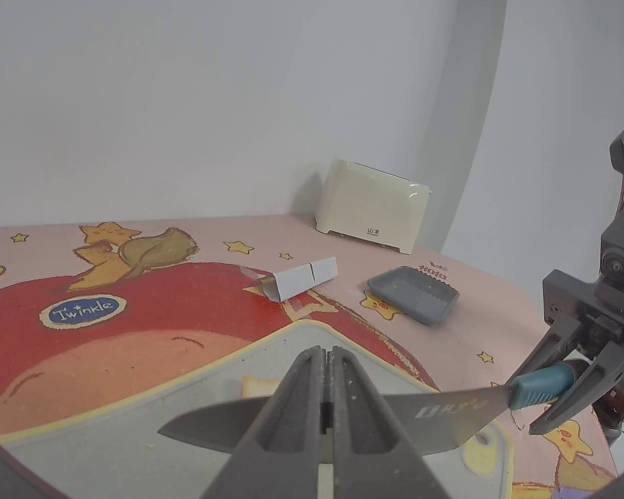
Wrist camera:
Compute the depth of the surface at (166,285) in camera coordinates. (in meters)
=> around 0.233 meters
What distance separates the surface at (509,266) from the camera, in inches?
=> around 45.9 inches
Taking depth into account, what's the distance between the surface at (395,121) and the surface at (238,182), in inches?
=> around 29.7 inches
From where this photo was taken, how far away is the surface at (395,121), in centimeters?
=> around 93.0 centimeters
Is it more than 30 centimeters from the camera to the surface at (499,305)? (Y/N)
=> Y
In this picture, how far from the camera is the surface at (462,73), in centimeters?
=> around 115.9 centimeters
